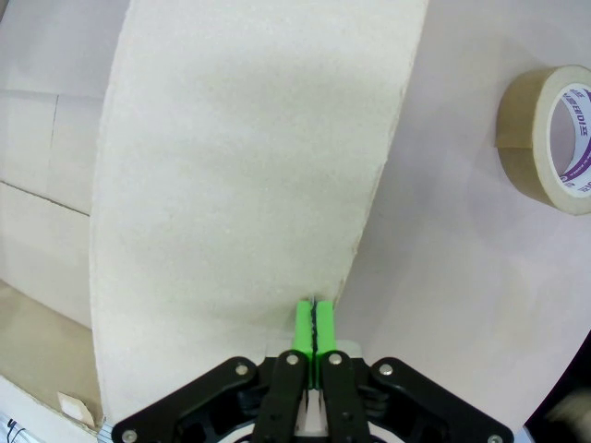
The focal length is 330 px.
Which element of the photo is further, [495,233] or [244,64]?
[495,233]

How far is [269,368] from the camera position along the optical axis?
100 millimetres

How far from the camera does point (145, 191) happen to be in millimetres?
124

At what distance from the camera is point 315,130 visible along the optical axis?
0.375 ft

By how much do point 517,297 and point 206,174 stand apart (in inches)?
11.31

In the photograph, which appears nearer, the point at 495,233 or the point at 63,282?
the point at 495,233

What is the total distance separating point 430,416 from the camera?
7.6cm

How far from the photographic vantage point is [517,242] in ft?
0.785

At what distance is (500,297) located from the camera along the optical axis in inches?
10.05

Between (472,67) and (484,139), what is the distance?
5.6 centimetres

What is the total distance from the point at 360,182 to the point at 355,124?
0.022 metres

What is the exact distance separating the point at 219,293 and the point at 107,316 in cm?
7.2

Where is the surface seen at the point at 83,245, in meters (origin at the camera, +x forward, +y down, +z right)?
(0.252, 0.014, -0.189)

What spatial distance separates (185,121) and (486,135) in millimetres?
214

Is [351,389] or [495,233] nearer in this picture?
[351,389]

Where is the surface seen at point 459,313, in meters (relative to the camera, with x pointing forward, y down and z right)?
(0.261, 0.074, 0.144)

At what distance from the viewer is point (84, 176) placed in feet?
0.768

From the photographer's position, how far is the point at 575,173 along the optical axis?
206 millimetres

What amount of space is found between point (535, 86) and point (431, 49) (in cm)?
7.9

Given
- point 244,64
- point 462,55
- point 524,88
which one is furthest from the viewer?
point 462,55

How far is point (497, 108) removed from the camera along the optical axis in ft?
0.683

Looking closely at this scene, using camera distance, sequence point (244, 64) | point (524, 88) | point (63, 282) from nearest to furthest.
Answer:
point (244, 64) < point (524, 88) < point (63, 282)

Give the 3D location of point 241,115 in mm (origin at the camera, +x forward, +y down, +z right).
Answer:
(114, -41, -20)
